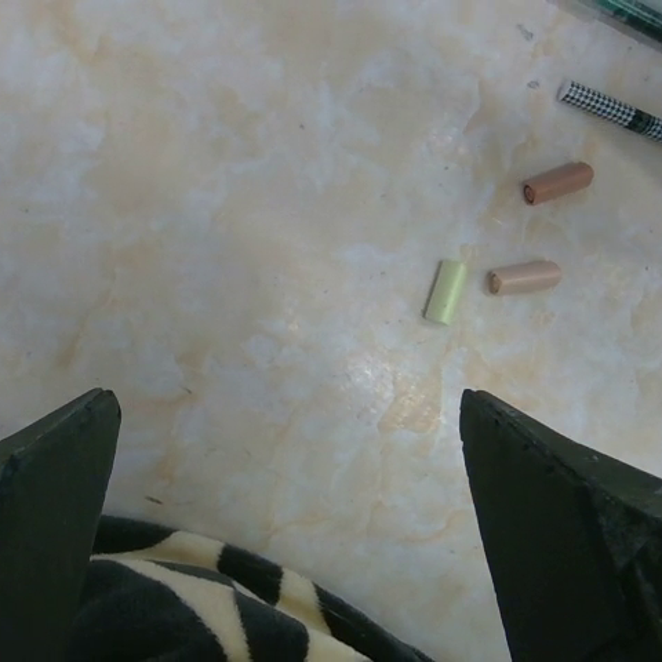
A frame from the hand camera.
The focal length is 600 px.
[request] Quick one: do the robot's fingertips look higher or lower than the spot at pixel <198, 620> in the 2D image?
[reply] Higher
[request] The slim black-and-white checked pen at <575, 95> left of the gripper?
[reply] No
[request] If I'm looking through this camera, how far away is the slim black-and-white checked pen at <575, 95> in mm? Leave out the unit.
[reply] 282
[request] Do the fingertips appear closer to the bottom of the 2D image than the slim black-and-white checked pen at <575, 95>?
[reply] Yes
